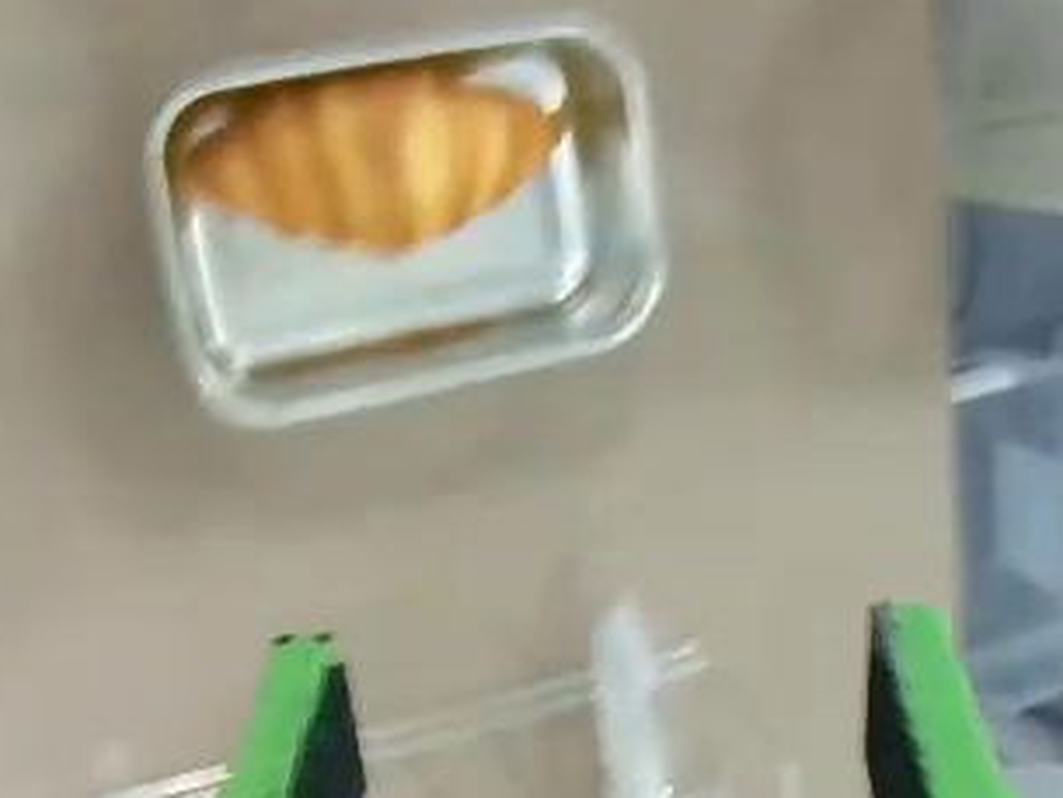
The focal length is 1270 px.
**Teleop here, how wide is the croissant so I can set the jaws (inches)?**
2.6

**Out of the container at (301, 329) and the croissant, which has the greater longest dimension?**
container

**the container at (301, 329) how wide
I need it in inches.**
5.6

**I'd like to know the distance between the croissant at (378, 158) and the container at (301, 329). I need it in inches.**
3.2

